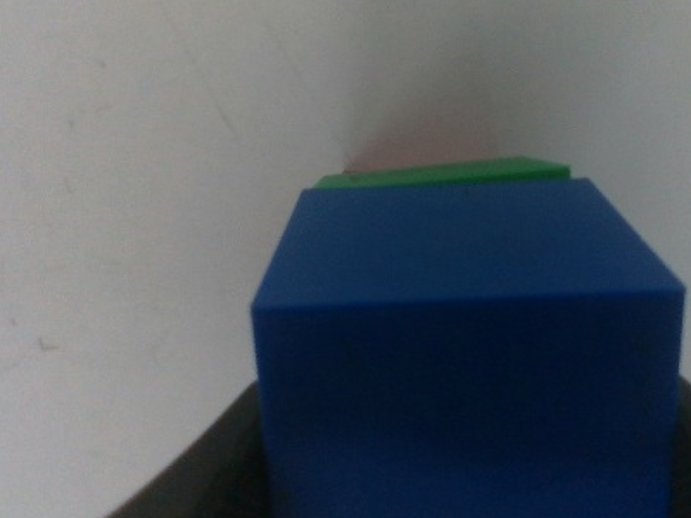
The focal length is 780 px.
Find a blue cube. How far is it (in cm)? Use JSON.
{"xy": [465, 358], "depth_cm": 10.3}
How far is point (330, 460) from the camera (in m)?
0.103
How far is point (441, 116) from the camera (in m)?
0.237
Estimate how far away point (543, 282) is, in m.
0.110
